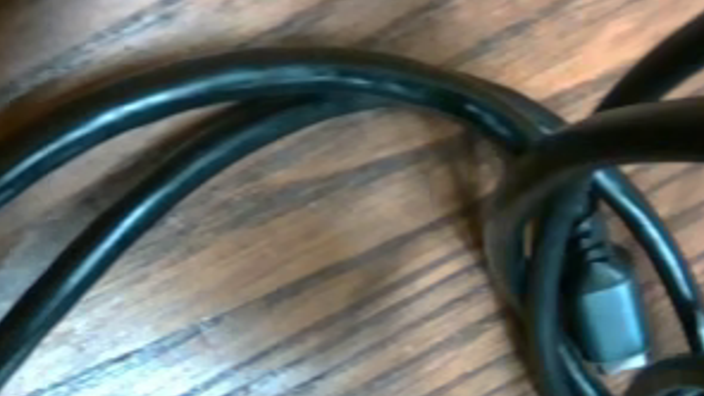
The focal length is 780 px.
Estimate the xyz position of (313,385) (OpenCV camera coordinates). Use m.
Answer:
(-0.005, 0.026, 0.107)

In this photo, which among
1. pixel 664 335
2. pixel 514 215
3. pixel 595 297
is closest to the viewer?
pixel 514 215

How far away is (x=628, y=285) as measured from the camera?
0.388 feet

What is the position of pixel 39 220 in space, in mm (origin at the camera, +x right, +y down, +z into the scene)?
(-33, 2, 79)

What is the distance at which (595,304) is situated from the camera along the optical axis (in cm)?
11.8

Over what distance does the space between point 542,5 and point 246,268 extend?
5.0cm

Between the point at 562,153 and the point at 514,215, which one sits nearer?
the point at 562,153

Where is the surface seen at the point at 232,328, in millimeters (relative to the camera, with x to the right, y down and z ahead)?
(-15, 17, 97)

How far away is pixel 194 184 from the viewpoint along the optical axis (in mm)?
85

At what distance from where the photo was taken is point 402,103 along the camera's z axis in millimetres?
95

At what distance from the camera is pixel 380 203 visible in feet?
0.334

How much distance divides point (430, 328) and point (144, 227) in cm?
4.9

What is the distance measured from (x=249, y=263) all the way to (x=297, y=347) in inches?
0.62

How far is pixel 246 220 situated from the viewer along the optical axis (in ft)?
0.303

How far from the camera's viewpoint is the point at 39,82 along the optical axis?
75mm

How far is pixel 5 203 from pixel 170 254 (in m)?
0.020

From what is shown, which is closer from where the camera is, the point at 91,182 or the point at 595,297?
the point at 91,182

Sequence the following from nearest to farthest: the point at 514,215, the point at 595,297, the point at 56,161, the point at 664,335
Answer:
the point at 56,161 < the point at 514,215 < the point at 595,297 < the point at 664,335

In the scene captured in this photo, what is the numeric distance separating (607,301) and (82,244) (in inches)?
3.01

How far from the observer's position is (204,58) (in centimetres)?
8.2

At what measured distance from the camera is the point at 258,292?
0.318ft
